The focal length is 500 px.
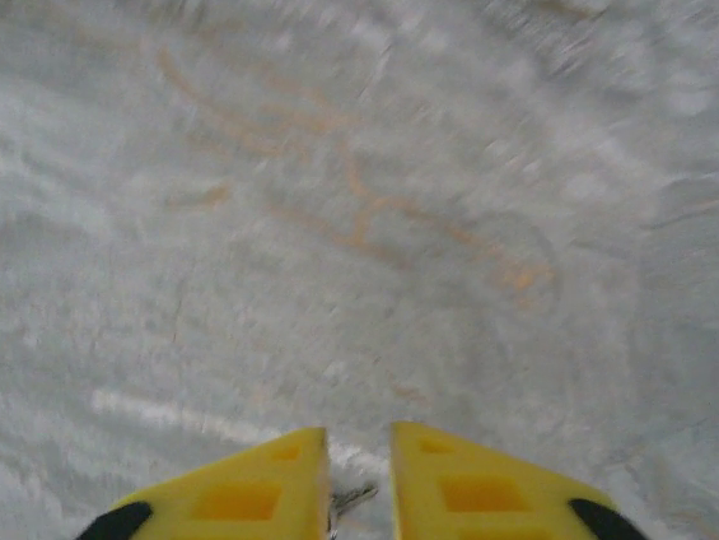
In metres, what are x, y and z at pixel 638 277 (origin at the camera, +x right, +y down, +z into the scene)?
(0.081, 0.002, 0.145)

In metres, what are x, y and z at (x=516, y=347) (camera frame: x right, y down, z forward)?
(0.047, 0.023, 0.151)

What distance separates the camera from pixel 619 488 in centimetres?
15.0

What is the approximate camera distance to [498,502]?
73 millimetres

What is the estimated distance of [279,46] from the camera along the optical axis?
0.504ft

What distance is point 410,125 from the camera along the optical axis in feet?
0.493

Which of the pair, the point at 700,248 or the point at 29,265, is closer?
the point at 700,248

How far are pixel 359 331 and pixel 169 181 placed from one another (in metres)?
0.078

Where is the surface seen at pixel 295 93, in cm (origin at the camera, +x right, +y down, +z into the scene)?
(-2.0, -5.5, 15.4)

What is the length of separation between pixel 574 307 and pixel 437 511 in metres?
0.103

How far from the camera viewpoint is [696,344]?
0.474 feet

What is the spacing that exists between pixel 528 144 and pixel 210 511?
126mm

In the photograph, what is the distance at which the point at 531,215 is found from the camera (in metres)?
0.148

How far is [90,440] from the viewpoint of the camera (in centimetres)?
16.9

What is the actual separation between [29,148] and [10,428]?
98 millimetres

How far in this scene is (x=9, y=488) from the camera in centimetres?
17.4

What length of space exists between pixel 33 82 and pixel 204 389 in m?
0.119

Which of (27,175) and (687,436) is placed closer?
(687,436)

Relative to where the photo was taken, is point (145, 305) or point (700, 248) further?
point (145, 305)

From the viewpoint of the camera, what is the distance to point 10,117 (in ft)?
0.544

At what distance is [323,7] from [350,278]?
84 mm
